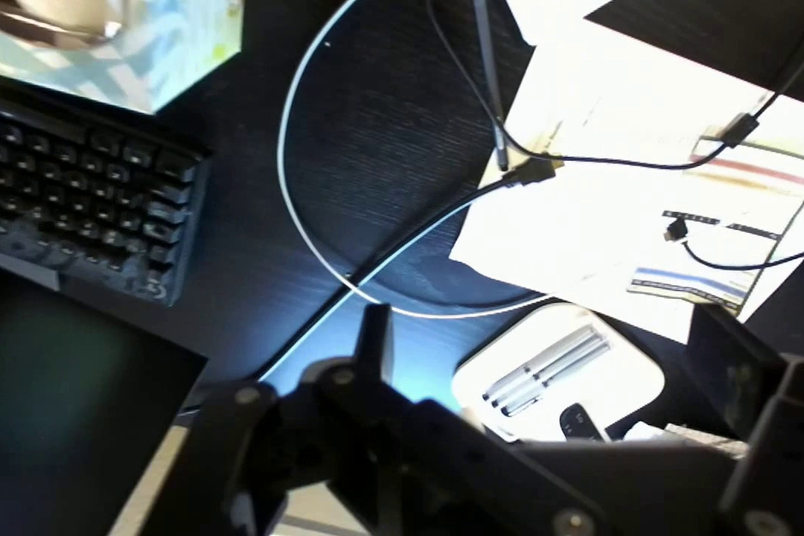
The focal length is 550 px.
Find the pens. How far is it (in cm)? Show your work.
Location: (557, 364)
Edges: (492, 406), (601, 335)
Apparent span = √((601 - 492)² + (406 - 335)²) = 130 px
Actual span ≈ 13.2 cm
Depth = focal length · actual span / apparent span = 550 · 13.2 / 130 = 55.8 cm
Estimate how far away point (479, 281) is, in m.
0.503
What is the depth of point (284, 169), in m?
0.445
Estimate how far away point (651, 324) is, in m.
0.518
